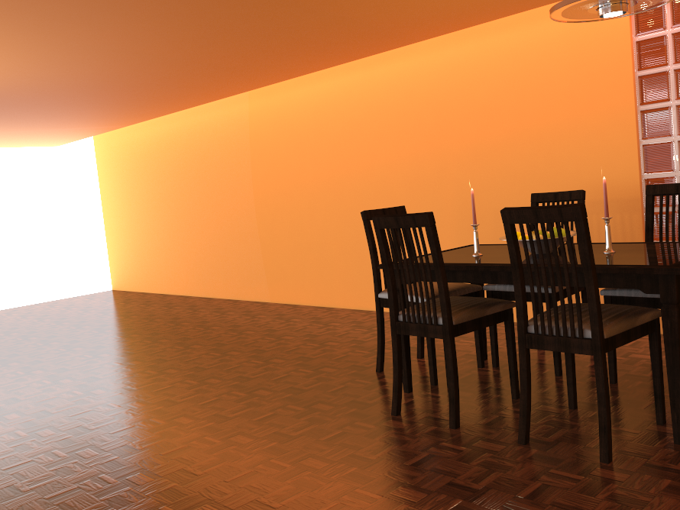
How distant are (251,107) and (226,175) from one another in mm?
719

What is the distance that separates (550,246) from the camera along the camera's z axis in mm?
2667

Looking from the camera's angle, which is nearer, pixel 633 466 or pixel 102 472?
pixel 633 466

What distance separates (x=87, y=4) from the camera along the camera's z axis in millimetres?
2624

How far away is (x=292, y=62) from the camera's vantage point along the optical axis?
162 inches

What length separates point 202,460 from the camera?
244 centimetres

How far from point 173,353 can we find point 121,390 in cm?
78

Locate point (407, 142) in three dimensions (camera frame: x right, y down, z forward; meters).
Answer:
(0.46, -0.76, 4.57)

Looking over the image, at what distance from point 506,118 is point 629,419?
213 centimetres

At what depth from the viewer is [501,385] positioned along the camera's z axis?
2.93 metres

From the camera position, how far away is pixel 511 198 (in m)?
4.05

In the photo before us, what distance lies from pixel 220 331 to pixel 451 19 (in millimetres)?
2654

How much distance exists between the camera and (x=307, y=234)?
545 cm

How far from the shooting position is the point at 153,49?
345 centimetres

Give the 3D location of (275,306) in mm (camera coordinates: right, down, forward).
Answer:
(-539, 430, 5688)

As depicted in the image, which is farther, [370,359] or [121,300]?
[121,300]

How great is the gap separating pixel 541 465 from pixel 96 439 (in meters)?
1.76

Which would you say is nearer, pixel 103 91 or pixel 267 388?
pixel 267 388

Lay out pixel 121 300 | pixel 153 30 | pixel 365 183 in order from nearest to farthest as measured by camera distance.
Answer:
pixel 153 30, pixel 365 183, pixel 121 300

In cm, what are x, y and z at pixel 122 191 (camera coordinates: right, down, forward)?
(-243, -71, 762)

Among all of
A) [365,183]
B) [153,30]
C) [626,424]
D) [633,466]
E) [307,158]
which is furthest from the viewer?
[307,158]

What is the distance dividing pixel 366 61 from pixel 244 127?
1.52m

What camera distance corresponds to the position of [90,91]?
14.7ft
